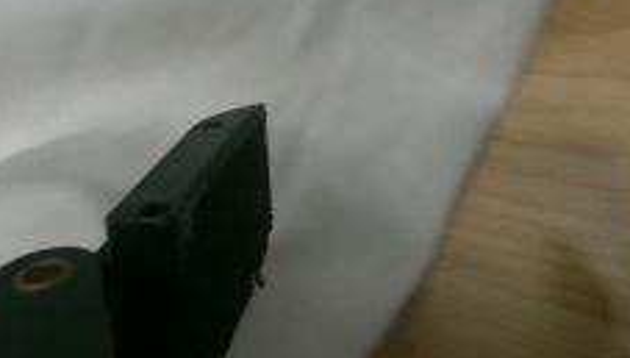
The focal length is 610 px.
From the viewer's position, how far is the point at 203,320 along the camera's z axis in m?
0.076

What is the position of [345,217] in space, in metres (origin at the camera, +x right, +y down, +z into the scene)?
(0.006, 0.008, 0.122)

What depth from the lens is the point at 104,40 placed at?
0.141 metres

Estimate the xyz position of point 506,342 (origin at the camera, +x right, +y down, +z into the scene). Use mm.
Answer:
(37, 31, 114)

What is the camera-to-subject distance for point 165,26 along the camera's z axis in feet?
0.462

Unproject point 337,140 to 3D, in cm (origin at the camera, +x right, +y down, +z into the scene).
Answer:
(0.5, -0.8, 12.7)

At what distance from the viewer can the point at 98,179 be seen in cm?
13.0

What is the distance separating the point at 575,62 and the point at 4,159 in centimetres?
12.7

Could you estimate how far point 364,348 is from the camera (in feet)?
0.377

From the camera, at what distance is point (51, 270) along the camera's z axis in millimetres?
72

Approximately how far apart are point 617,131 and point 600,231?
0.024 m

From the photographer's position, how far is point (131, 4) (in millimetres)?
143

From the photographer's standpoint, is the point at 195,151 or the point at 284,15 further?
the point at 284,15

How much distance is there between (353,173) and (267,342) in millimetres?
36

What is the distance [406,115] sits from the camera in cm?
12.8

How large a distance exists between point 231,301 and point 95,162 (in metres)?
0.063

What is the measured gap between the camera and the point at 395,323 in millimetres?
118

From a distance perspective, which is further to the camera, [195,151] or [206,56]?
[206,56]

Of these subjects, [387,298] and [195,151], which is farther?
[387,298]

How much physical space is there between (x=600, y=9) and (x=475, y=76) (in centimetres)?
4.0

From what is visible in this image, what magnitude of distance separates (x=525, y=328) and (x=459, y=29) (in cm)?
6.7
